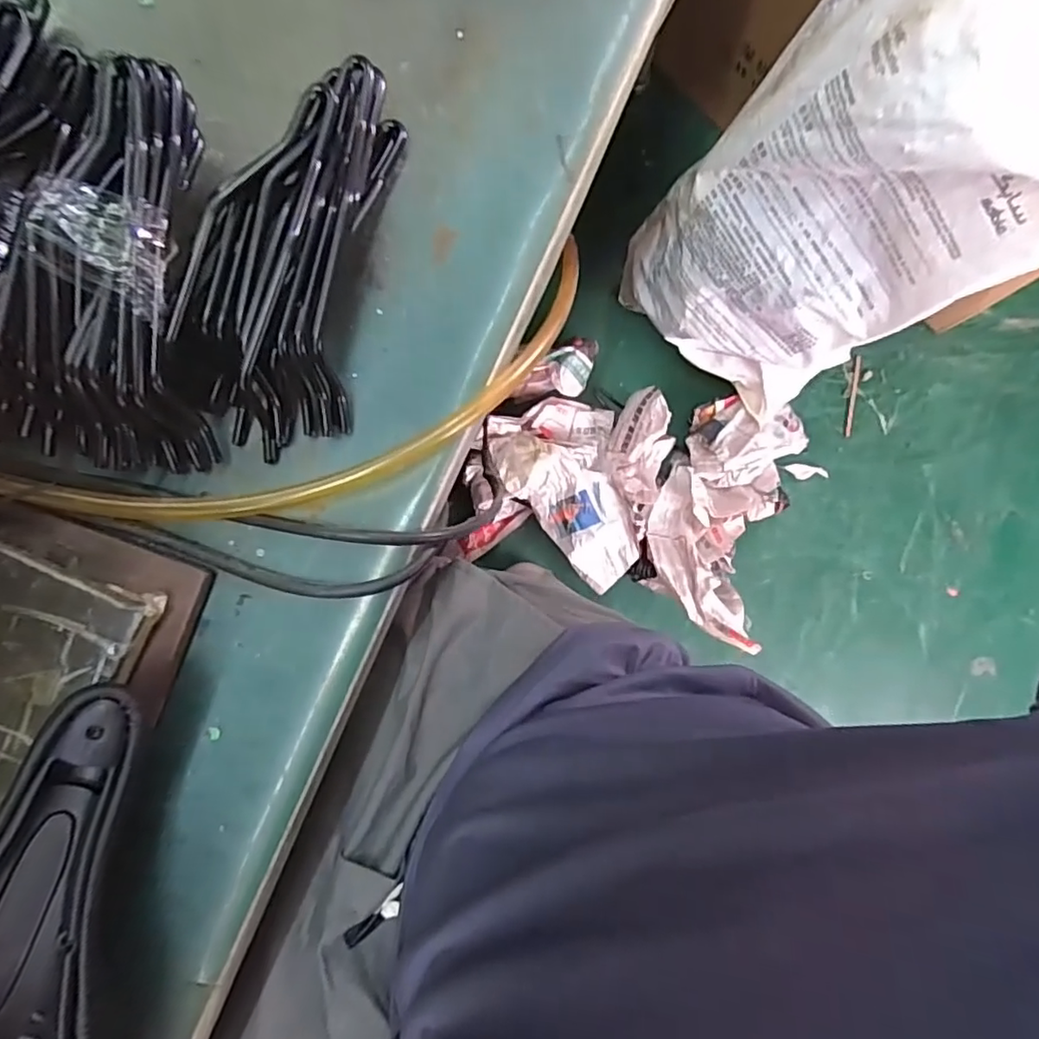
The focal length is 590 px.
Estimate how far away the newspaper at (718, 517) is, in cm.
101.2
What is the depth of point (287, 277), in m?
0.308
